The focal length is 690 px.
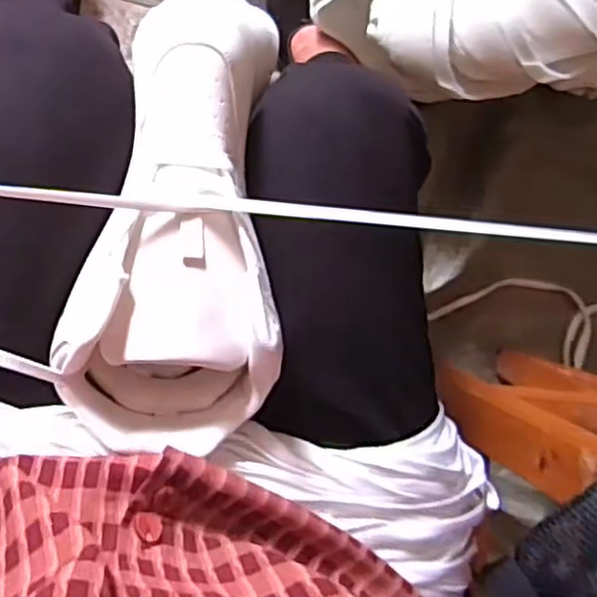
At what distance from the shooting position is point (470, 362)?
960 mm

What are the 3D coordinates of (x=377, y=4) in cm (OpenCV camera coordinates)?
(8.8, -32.5, 74.5)

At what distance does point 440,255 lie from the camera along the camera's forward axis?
2.977ft

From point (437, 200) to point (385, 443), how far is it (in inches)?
21.95

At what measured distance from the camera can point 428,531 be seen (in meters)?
0.427

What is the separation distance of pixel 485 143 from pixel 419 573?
1.945ft

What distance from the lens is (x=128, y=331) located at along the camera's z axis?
1.104ft

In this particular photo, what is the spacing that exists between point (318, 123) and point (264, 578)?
0.223m

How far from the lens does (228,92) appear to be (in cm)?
35.5

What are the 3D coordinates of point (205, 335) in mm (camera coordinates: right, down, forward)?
(-47, 16, 350)

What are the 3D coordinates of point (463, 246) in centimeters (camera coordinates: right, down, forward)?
(19.2, -7.4, 90.4)

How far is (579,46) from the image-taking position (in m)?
0.703

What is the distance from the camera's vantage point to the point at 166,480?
34.3 centimetres

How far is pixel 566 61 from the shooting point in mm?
719

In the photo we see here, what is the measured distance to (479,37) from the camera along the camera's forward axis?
2.331 feet
